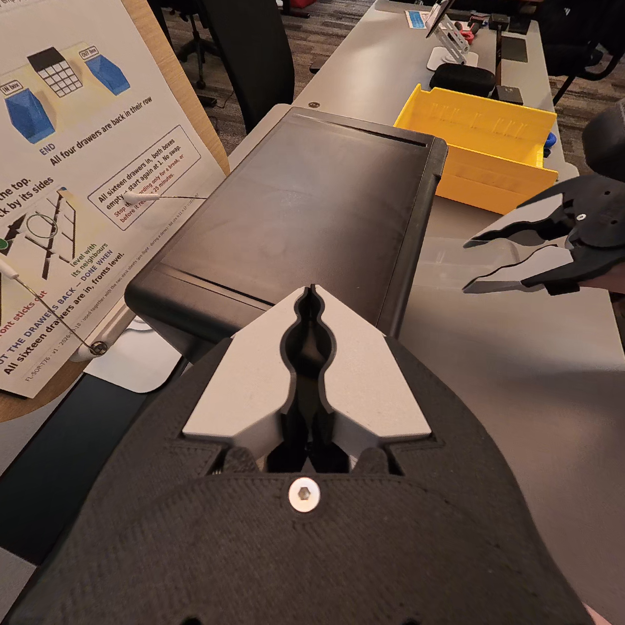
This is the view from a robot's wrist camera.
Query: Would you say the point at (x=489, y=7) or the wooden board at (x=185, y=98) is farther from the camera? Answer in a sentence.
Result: Of the point at (x=489, y=7) and the wooden board at (x=185, y=98), the more remote from the camera is the point at (x=489, y=7).
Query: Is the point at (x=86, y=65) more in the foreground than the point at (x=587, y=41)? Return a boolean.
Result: True
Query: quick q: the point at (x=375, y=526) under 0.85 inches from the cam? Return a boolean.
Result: False
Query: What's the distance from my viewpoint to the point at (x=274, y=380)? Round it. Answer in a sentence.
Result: In camera coordinates, the point at (x=274, y=380) has a depth of 3 inches.
